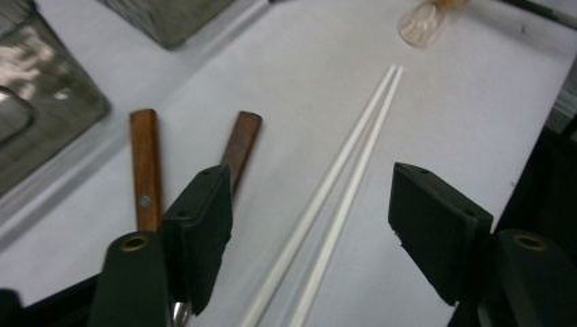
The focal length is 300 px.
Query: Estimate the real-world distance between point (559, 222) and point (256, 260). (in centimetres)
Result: Close to 26.1 cm.
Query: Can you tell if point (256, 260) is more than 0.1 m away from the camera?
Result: Yes
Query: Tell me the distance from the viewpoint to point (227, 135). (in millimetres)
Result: 193 mm.
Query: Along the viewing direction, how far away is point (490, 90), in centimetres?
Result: I'd estimate 22.3 cm.
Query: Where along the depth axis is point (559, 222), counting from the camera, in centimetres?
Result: It's 24.8 cm away.
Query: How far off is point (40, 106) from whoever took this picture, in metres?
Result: That's 0.150 m.
